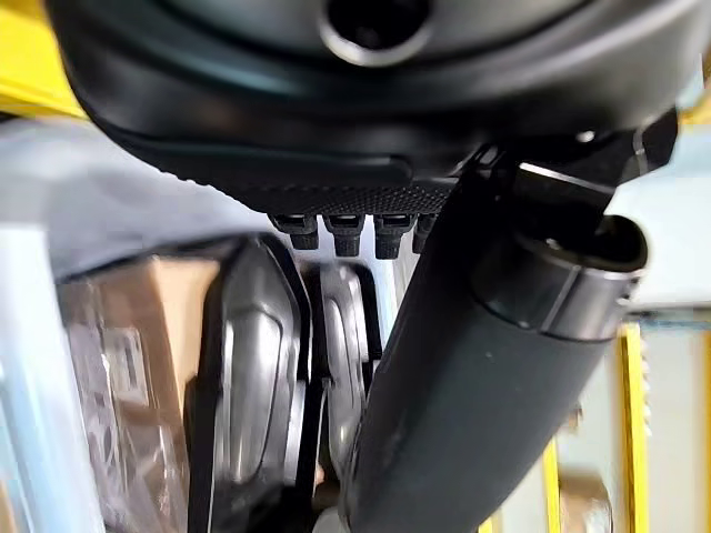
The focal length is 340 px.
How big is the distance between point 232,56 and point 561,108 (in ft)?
0.14

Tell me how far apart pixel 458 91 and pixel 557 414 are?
0.05 m

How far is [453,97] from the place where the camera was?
44 mm

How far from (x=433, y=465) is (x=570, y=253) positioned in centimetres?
4.4

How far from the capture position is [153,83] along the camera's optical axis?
4.5 cm

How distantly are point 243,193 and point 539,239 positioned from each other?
6.7cm

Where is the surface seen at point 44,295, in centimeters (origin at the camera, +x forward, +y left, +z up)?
(13.9, 13.5, -0.7)

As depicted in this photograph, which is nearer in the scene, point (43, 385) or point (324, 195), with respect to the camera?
point (324, 195)

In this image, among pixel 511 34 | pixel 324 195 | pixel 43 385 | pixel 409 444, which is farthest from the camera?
pixel 43 385

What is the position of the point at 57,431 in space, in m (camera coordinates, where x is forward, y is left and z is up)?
(0.140, 0.131, -0.063)

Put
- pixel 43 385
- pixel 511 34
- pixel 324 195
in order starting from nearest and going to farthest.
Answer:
pixel 511 34, pixel 324 195, pixel 43 385

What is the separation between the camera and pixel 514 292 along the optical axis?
4.6 centimetres

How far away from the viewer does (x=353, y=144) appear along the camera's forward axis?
5.1 cm

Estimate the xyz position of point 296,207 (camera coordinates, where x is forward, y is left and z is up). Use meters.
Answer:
(0.093, 0.021, 0.020)

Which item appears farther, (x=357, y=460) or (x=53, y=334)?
(x=53, y=334)

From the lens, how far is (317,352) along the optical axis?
0.37 metres

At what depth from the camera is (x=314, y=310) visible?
37.7cm

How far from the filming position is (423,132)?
4.9 cm

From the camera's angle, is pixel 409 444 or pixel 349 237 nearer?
pixel 409 444

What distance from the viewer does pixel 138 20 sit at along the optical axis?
0.04m

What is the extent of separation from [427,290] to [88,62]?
0.06 m

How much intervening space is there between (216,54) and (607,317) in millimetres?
62

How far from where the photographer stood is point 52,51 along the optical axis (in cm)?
36.8
